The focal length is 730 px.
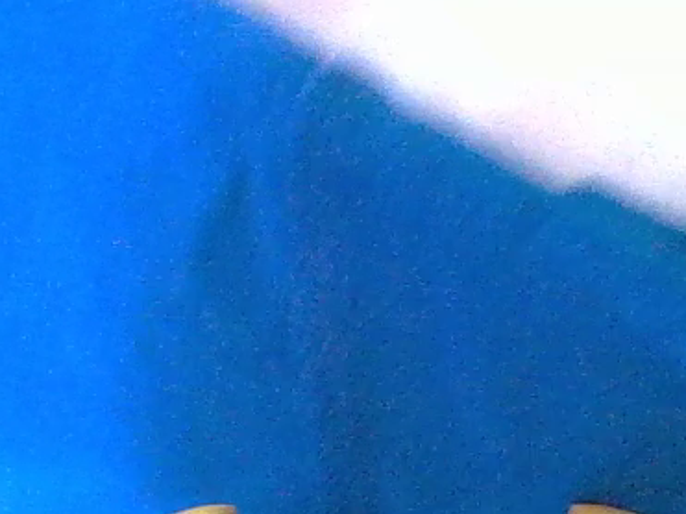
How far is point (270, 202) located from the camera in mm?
114

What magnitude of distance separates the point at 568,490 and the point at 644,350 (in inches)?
0.93

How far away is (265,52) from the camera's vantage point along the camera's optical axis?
0.370ft

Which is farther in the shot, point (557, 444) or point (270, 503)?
point (270, 503)

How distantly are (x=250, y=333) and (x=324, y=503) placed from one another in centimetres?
3.0

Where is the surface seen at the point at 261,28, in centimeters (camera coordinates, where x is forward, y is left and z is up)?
(11.3, 1.2, 3.5)

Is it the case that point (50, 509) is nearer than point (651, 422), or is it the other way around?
point (651, 422)

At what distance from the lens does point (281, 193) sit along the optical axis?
113mm

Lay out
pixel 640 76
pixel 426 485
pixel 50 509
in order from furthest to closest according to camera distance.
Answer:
pixel 50 509 → pixel 426 485 → pixel 640 76

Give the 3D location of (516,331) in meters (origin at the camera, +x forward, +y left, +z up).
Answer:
(0.101, -0.025, -0.011)

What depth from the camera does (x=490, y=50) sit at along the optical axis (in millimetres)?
98

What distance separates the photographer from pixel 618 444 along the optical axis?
0.316 feet

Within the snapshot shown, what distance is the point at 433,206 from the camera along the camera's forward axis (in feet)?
0.346

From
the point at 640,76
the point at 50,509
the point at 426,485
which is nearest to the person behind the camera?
the point at 640,76

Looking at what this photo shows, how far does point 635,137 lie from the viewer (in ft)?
0.298

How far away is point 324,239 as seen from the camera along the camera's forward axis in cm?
11.2

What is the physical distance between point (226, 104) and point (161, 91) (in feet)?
0.040

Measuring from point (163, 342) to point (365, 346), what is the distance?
1.40 inches

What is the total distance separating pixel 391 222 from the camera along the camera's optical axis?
10.8 centimetres

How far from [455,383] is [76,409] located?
0.069 metres

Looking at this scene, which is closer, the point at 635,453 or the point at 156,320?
the point at 635,453

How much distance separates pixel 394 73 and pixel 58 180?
0.206ft

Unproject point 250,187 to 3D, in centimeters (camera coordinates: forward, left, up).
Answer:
(11.5, 1.4, 1.1)
